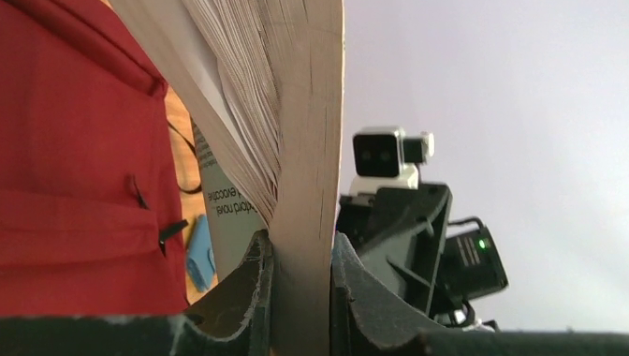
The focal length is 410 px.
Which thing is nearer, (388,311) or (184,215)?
(388,311)

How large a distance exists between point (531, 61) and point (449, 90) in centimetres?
16.7

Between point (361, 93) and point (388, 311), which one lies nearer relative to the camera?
point (388, 311)

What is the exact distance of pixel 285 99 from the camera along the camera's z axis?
0.363 ft

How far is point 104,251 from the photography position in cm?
37.0

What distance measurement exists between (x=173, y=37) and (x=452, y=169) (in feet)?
2.61

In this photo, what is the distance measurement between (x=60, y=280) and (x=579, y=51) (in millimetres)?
939

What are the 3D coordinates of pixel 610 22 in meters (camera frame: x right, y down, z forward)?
(0.578, -0.302, 0.799)

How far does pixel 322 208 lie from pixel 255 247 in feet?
0.09

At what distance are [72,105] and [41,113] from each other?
44 millimetres

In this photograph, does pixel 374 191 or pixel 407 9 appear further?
pixel 407 9

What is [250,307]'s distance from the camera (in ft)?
0.26

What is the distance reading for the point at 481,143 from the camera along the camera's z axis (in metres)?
0.83

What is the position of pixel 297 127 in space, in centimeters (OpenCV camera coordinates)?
(-0.5, -1.3, 11.0)

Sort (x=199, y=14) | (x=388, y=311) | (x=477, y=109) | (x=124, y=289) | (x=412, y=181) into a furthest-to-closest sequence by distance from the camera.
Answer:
1. (x=477, y=109)
2. (x=124, y=289)
3. (x=412, y=181)
4. (x=199, y=14)
5. (x=388, y=311)

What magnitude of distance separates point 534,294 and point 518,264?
0.242 ft

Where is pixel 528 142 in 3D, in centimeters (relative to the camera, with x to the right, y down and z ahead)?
(43.4, -7.1, 82.6)

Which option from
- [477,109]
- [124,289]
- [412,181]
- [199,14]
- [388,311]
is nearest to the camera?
[388,311]

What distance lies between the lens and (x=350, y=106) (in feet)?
2.81

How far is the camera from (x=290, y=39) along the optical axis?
0.11 meters

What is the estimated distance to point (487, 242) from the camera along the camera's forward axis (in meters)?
0.35

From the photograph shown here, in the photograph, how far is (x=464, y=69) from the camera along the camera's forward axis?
0.83 meters

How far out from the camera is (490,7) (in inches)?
32.22
